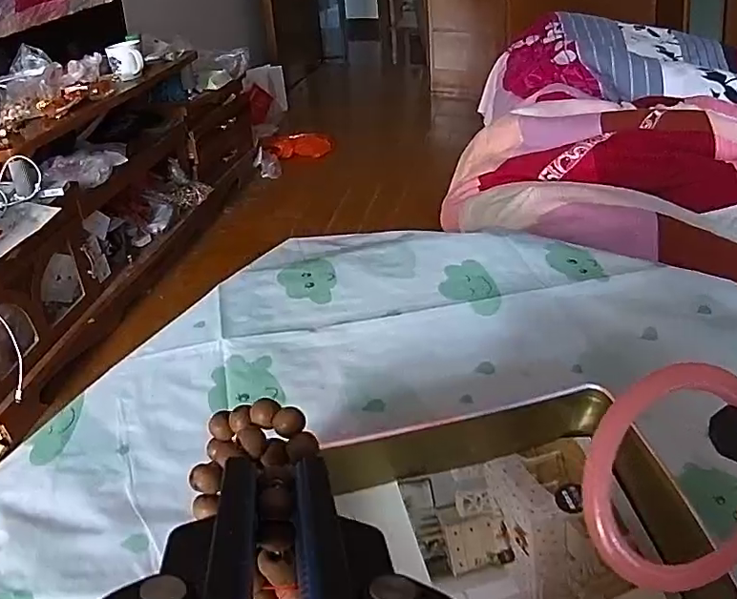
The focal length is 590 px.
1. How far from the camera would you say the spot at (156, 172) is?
About 160.3cm from the camera.
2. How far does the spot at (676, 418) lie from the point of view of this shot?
The depth is 32.9cm.
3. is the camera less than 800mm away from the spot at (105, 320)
no
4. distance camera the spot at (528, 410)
Its depth is about 29.0cm.
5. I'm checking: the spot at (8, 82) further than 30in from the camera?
yes
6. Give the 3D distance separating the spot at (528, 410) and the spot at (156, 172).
154.5cm
